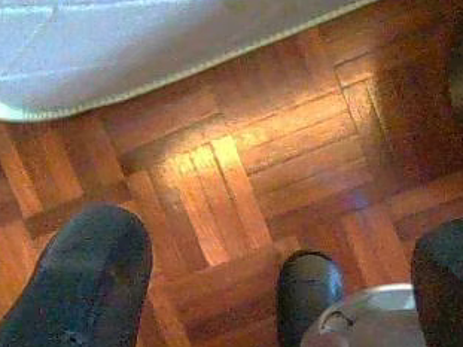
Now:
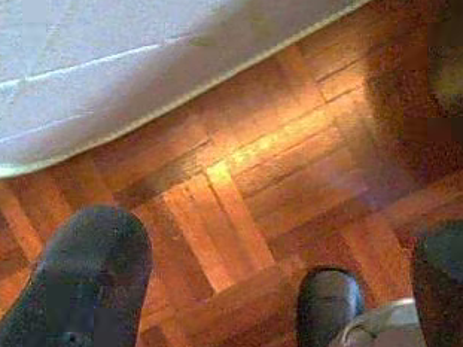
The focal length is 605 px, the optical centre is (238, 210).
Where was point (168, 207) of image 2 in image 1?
[171, 176]
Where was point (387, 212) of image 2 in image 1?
[388, 204]
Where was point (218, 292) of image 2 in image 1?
[211, 266]
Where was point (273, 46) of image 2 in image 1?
[295, 25]
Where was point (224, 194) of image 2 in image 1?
[228, 168]
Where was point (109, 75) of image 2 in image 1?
[137, 22]
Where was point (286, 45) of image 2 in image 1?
[308, 26]
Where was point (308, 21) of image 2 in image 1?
[334, 3]
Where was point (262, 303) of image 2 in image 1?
[254, 282]
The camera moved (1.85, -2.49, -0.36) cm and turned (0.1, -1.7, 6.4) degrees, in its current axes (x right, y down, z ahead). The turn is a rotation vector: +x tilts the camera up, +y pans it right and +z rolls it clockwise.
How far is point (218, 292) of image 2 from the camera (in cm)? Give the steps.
Match in image 1: (211, 266)
Lens distortion: small
Without the rotation = (211, 266) rotated by (-0.1, 1.7, -6.4) degrees = (235, 269)
Disparity in y = 269 - 292 = -23 px
Pixels from centre = 269 - 210 = 59 px
Depth = (focal length × move down - pixels from centre × move ahead) / disparity = (605 × (-2.49) - 59 × (-0.36)) / (-23) = (-1506.45 - (-21.24)) / (-23) = -1485.21 / (-23) = 64.6 cm
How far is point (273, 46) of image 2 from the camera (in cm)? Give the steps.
Match in image 1: (295, 25)
Lens distortion: small
Without the rotation = (295, 25) rotated by (-0.1, 1.7, -6.4) degrees = (292, 19)
Disparity in y = 19 - 46 = -27 px
Pixels from centre = 19 - 210 = -191 px
Depth = (focal length × move down - pixels from centre × move ahead) / disparity = (605 × (-2.49) - (-191) × (-0.36)) / (-27) = (-1506.45 - 68.76) / (-27) = -1575.21 / (-27) = 58.3 cm
